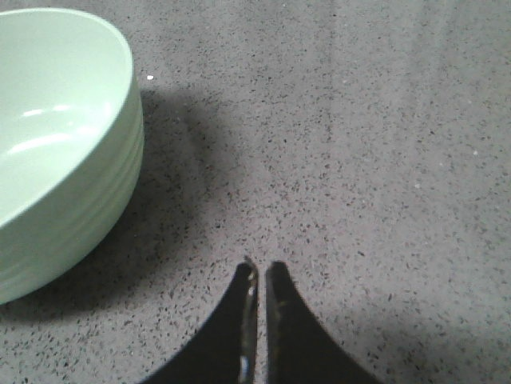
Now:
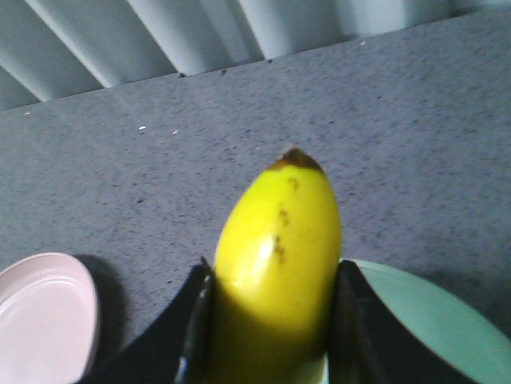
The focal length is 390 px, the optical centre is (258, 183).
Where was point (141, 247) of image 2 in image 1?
out of view
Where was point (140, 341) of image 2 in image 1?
on the gripper
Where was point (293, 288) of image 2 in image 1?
moved
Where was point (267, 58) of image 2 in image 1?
out of view
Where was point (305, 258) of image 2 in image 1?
out of view
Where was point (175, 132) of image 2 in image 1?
out of view
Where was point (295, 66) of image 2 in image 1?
out of view
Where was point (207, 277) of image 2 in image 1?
on the gripper
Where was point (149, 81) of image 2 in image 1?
out of view
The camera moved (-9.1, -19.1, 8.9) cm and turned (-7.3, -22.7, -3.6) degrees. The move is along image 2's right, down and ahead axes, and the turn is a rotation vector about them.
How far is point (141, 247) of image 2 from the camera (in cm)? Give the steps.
Same point in image 1: out of view, so can't triangulate
Estimated depth ~ 38.6 cm
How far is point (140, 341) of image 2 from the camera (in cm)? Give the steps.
Same point in image 1: it moves with the camera, so can't triangulate
Estimated depth ~ 7.0 cm
